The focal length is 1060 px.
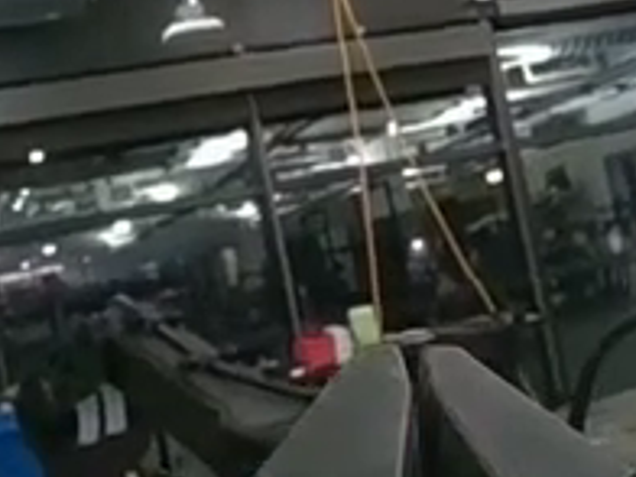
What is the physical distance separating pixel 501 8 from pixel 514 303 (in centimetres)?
144.8

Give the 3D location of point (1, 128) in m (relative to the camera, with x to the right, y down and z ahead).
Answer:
(-1.387, -0.485, 4.649)

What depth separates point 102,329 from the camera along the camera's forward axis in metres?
0.619

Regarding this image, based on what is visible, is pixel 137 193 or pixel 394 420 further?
pixel 137 193

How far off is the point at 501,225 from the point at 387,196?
57.1 centimetres

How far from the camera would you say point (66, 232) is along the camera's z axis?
15.276 ft

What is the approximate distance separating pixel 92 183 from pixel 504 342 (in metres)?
2.022

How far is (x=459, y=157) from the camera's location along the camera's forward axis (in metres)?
5.042

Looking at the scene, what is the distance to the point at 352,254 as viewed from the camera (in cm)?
489.2

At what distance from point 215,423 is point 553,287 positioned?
15.443 ft

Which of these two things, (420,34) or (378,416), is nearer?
(378,416)

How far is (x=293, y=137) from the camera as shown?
4.905m

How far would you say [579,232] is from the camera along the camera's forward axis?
5.115 metres

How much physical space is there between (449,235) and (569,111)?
34.86 inches

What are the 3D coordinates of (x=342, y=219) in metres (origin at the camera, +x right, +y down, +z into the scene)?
(0.112, -0.093, 4.901)

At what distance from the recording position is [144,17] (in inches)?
189.83

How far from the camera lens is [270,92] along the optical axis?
490.7cm

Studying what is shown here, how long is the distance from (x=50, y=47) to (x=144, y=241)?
0.966 metres

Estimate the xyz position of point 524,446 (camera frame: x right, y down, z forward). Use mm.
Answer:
(16, 16, 80)

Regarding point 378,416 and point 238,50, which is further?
point 238,50

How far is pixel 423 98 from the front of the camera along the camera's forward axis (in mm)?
5045
